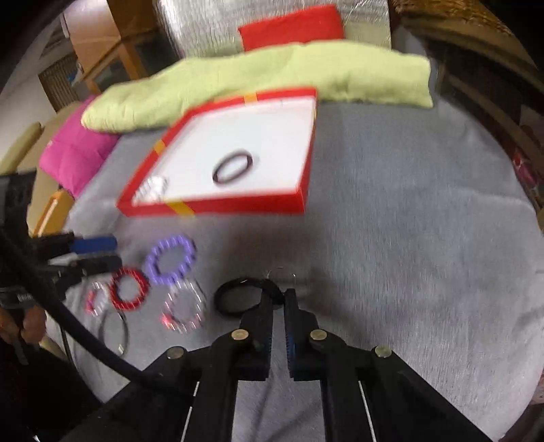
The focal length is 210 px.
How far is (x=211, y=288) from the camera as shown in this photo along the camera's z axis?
0.166m

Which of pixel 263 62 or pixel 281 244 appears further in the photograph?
pixel 263 62

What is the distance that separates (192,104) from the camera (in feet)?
1.121

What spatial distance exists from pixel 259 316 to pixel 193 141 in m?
0.326

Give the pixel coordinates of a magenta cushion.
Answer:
(74, 153)

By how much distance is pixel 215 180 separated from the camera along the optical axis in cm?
22.8

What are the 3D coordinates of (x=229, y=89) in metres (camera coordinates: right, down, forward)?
(-0.091, -0.291, 0.324)

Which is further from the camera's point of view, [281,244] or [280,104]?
[280,104]

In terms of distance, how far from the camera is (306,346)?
0.075 meters

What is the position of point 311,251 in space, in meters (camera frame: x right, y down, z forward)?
(0.029, 0.010, 0.166)

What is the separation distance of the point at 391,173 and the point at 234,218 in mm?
175

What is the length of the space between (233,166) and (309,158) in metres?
0.093

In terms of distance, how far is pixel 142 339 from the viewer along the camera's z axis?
15.2 cm

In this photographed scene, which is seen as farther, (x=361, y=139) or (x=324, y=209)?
(x=361, y=139)

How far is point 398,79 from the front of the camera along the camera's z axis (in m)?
0.231

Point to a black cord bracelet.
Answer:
(237, 299)

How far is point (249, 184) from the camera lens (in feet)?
0.711

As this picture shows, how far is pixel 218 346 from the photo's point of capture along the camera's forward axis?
0.070 metres

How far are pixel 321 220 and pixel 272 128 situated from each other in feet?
0.574
